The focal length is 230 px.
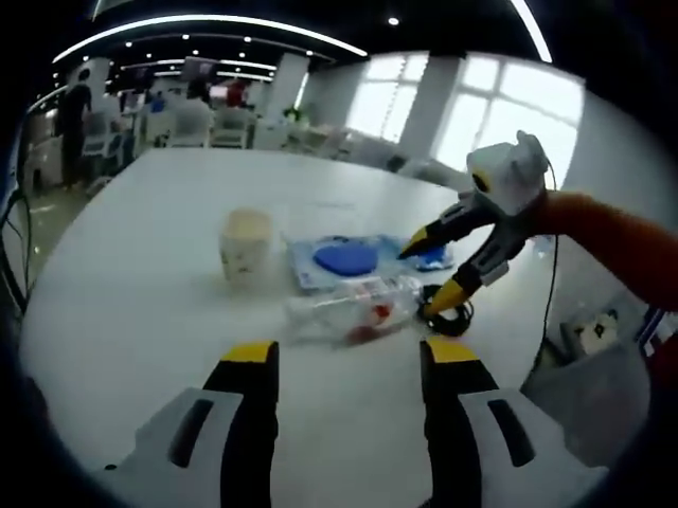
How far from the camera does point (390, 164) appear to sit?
2564 mm

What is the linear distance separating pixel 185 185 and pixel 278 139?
2812 millimetres

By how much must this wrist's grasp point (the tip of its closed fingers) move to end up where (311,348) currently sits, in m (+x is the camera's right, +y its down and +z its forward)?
(-0.035, 0.054, 0.090)

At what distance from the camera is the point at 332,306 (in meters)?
0.23

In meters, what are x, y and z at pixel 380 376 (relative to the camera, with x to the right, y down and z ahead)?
(0.034, 0.135, 0.206)

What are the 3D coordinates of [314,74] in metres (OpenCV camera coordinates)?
(-0.930, -4.727, 4.765)

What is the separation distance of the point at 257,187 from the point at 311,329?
0.43 m

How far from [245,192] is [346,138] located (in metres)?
2.71

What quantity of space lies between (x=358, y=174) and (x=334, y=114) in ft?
14.25

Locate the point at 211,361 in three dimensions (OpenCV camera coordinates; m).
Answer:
(-0.127, 0.106, 0.160)

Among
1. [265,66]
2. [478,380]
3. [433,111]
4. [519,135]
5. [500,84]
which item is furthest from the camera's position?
[265,66]

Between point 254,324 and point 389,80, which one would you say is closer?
point 254,324

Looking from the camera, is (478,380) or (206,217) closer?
(478,380)

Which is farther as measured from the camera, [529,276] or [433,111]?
[433,111]

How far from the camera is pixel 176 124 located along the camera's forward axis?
148.4cm

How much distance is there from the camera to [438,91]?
2.40 m

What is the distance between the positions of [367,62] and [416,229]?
4779 mm

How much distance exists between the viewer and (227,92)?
4.09 metres

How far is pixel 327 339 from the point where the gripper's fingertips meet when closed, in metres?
0.12

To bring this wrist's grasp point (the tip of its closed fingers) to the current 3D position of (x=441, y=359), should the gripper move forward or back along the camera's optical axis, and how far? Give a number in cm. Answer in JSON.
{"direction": "back", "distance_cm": 4.3}

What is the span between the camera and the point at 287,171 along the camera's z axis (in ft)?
2.39

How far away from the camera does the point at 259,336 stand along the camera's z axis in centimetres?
20.5

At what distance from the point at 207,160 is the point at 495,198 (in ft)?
2.73

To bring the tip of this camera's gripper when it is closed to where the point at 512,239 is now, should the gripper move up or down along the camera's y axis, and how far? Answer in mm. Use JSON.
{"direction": "up", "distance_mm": 58}

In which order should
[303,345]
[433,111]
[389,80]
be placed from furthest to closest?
[389,80] > [433,111] > [303,345]

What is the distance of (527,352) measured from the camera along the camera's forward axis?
278 mm

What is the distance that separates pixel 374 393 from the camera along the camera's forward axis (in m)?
0.19
